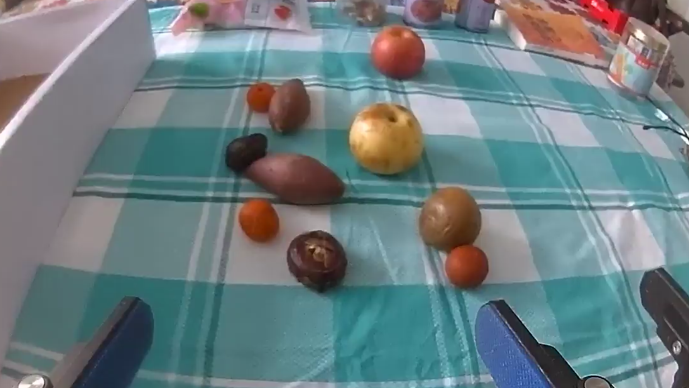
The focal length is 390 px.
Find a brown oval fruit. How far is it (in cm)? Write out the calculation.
Location: (290, 105)
Edge pixels: (278, 85), (299, 129)
Size in pixels = sqrt((299 - 278)^2 + (129 - 85)^2) = 49 px
True size ≈ 4.9 cm
Depth = focal length * true size / size in pixels = 390 * 4.9 / 49 = 39.0 cm
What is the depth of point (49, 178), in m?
0.280
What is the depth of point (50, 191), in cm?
28.2
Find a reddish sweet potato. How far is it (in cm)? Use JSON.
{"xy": [296, 180], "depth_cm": 30.1}
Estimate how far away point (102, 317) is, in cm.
24.1
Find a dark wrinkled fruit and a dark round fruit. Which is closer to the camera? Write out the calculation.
Dark wrinkled fruit: at (245, 152), depth ≈ 32.9 cm
Dark round fruit: at (317, 260), depth ≈ 26.1 cm
Compare the depths: 26.1 < 32.9
Closer: dark round fruit
